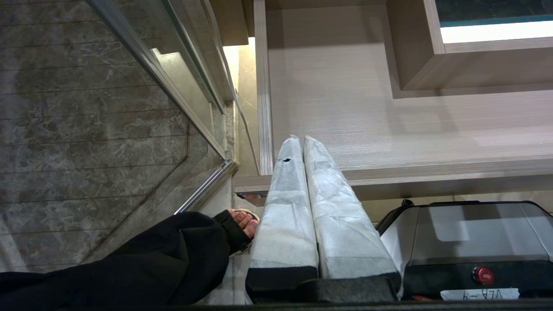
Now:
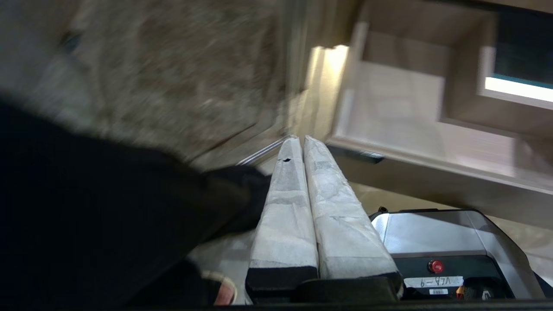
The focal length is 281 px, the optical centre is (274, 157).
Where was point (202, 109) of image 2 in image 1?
[117, 158]
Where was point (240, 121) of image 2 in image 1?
[167, 159]
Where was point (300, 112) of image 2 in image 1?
[234, 129]
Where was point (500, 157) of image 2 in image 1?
[478, 121]
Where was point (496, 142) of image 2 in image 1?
[468, 104]
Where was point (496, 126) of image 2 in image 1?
[462, 84]
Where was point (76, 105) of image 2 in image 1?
out of view
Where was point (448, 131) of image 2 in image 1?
[409, 107]
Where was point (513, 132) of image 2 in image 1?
[483, 86]
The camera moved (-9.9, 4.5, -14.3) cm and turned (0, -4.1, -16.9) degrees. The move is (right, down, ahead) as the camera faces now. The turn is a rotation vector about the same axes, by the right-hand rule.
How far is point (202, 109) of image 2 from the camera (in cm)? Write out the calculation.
Match in image 1: (117, 158)
Lens distortion: small
Corrected for the turn = (117, 158) rotated by (0, 4.1, 16.9) degrees = (148, 117)
Disparity in x = 148 - 202 = -54 px
Pixels from centre = 148 - 274 = -126 px
Depth = (focal length * move right - pixels from centre * move ahead) / disparity = (281 * (-9.9) - (-126) * (-14.3)) / (-54) = (-2781.9 - 1801.8) / (-54) = -4583.7 / (-54) = 84.9 cm
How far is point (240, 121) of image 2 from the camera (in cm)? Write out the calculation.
Match in image 1: (167, 159)
Lens distortion: small
Corrected for the turn = (167, 159) rotated by (0, 4.1, 16.9) degrees = (193, 131)
Disparity in x = 193 - 240 = -47 px
Pixels from centre = 193 - 274 = -81 px
Depth = (focal length * move right - pixels from centre * move ahead) / disparity = (281 * (-9.9) - (-81) * (-14.3)) / (-47) = (-2781.9 - 1158.3) / (-47) = -3940.2 / (-47) = 83.8 cm
